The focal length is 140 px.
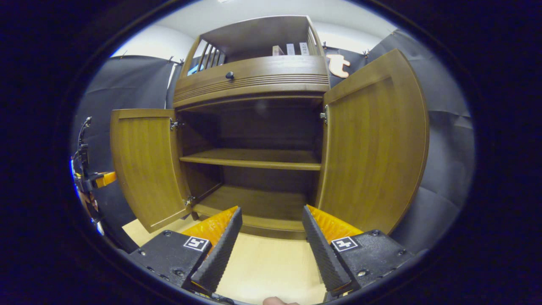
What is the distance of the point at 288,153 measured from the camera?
0.551m

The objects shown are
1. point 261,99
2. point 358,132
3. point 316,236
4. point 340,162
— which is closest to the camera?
point 316,236

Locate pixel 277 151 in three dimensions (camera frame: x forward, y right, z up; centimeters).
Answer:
(59.6, 2.3, 2.1)

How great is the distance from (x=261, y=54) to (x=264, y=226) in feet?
3.433

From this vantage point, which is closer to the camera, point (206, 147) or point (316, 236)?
point (316, 236)

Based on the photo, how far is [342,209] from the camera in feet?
0.698

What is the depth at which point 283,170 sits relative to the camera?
2.380 ft

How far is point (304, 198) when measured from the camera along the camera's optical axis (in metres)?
0.677

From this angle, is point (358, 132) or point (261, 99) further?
point (261, 99)

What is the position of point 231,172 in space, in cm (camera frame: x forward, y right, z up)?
(78.1, -24.4, -11.4)

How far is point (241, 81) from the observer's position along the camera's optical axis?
319mm

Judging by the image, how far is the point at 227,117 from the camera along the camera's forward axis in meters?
0.675

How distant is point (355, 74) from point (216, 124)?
686 millimetres

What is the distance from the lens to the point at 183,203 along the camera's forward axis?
1.512 ft

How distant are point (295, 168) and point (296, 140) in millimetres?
302

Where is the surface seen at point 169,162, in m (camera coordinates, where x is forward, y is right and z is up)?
(0.393, -0.377, -0.029)

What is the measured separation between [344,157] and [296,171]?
495mm

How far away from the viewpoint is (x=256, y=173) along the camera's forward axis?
756 millimetres

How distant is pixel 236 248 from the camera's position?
397 millimetres

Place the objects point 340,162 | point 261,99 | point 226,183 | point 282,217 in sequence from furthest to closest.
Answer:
point 226,183 > point 282,217 > point 261,99 > point 340,162

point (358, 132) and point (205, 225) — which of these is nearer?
point (205, 225)

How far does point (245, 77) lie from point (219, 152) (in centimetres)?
37.7

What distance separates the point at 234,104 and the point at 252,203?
50.5 centimetres
